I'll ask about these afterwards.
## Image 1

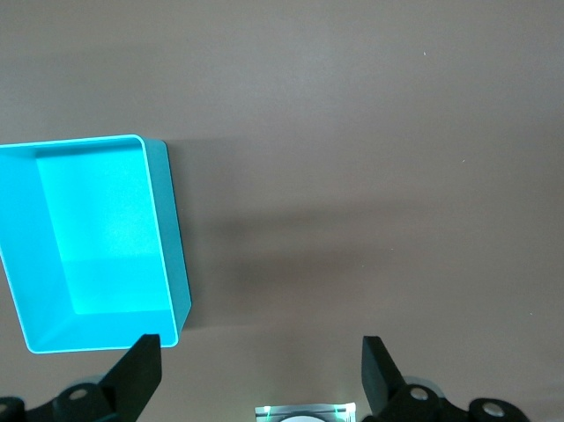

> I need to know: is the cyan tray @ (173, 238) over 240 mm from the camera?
Yep.
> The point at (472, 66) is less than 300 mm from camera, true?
Nope.
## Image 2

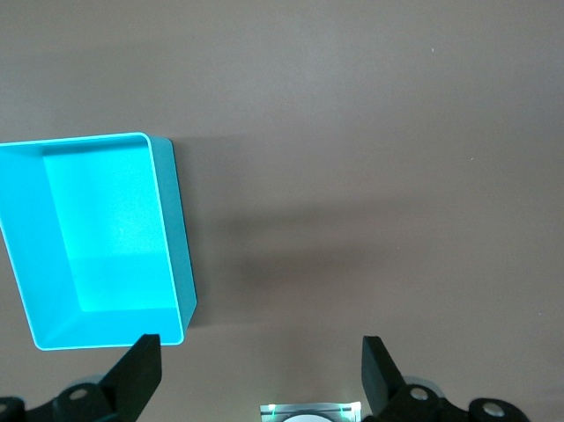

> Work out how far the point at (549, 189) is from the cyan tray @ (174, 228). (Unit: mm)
595 mm.
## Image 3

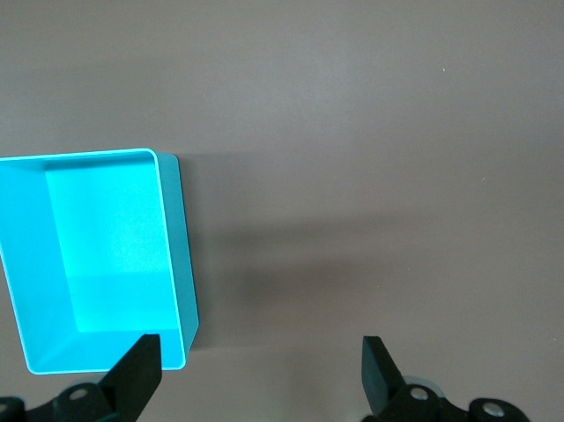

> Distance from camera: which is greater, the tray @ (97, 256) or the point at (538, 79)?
The tray @ (97, 256).
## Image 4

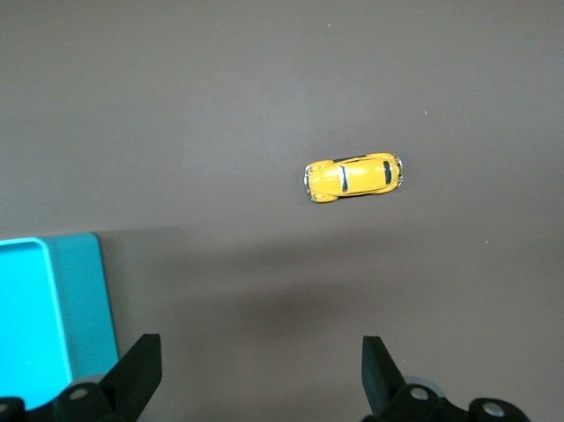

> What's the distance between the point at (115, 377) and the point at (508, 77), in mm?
484 mm.
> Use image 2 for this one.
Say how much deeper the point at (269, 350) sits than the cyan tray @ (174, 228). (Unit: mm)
113 mm.
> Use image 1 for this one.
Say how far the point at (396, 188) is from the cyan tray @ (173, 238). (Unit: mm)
367 mm.
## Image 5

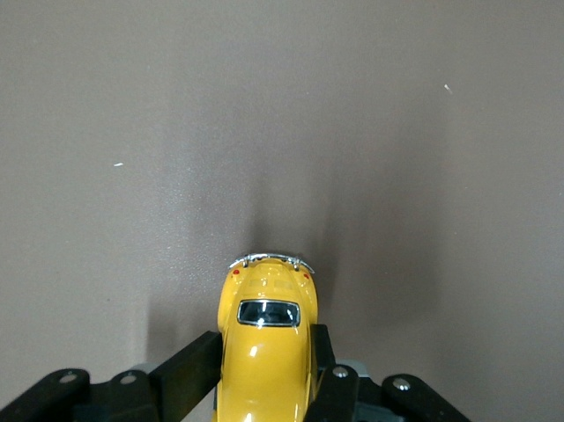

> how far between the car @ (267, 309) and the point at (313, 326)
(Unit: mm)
29 mm.
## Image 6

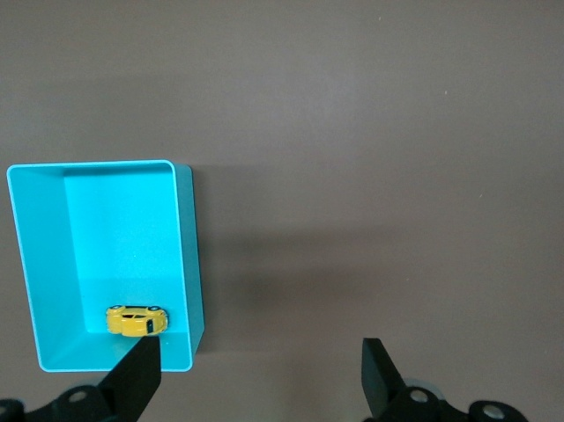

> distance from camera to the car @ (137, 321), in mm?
574 mm.
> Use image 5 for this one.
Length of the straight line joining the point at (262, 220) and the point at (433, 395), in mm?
106 mm.
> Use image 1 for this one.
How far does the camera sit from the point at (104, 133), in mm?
548 mm.
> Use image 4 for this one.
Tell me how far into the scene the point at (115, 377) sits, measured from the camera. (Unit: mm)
115 mm.
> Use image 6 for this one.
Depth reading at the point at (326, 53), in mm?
526 mm.
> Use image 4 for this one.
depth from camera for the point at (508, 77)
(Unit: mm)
400 mm.
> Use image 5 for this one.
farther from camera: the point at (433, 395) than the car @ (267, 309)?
Nope.
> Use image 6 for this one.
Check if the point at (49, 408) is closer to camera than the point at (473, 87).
Yep.
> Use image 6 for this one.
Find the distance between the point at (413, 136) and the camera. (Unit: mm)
542 mm.
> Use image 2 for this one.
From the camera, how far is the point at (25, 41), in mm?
520 mm.
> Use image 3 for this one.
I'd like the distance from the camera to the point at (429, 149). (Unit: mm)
519 mm.
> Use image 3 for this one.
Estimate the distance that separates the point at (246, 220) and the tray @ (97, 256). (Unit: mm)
264 mm.
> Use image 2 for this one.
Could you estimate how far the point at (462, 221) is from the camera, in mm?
560 mm.
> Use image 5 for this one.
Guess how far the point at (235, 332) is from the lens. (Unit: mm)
139 mm.
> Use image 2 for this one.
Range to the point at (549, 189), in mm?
541 mm.
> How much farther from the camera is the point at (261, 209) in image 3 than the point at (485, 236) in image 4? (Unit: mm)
129 mm.
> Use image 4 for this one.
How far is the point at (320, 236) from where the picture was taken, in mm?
418 mm.
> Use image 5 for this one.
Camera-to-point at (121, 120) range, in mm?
174 mm.
